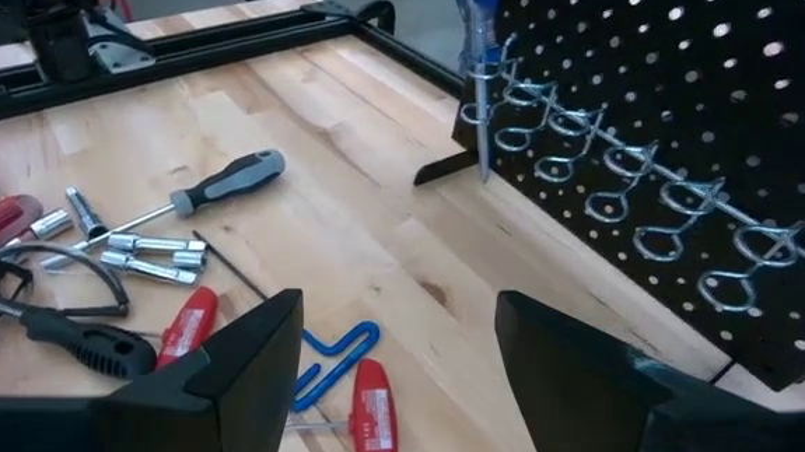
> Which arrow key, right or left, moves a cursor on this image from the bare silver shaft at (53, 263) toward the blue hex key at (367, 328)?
right
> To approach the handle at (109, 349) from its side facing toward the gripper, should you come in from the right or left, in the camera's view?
right
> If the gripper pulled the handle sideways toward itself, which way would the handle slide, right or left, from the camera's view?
right
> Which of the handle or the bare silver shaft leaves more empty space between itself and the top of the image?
the handle
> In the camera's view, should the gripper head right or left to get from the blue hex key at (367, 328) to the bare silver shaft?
left
